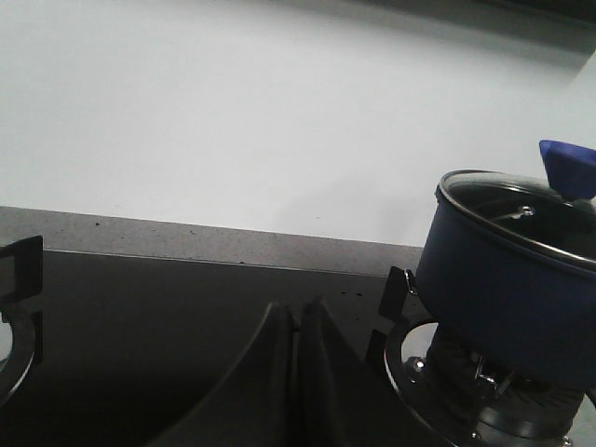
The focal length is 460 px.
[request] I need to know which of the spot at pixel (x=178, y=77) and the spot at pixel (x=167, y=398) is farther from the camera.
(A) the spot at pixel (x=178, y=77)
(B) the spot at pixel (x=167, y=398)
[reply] A
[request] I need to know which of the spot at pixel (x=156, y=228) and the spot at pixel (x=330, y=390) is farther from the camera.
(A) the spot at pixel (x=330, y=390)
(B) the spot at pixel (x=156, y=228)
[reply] B
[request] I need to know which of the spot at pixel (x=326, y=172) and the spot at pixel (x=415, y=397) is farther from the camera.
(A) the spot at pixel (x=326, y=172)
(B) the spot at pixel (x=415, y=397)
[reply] A
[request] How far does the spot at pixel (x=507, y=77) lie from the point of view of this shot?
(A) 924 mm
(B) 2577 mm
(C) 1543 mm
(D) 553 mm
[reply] D
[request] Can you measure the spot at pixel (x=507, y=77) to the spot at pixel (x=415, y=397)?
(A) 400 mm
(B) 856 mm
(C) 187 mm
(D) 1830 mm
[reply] A
